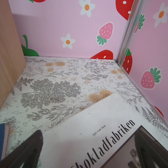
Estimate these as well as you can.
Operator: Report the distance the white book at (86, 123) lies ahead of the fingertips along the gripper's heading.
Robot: ~56 mm
